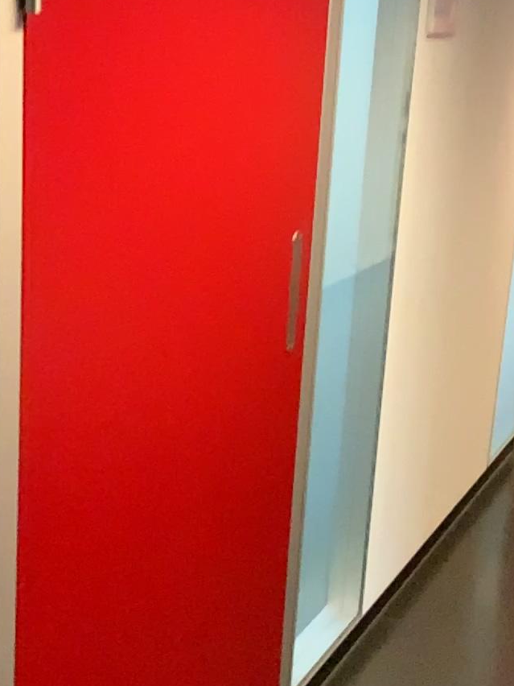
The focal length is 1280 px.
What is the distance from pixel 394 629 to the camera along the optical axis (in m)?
3.30

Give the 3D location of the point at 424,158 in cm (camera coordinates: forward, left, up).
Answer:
(307, -40, 44)

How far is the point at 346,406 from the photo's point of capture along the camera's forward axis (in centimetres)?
291

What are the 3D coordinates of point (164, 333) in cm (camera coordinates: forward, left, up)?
(196, 14, 1)

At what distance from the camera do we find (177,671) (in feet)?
7.24

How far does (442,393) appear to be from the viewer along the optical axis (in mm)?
3509

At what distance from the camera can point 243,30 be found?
6.64ft

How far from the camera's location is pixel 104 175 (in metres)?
1.72

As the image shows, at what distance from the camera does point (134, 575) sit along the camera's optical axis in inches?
78.6

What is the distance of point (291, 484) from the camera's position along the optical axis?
103 inches

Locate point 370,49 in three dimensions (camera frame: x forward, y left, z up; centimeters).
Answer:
(282, -25, 65)

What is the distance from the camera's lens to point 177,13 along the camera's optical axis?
182cm
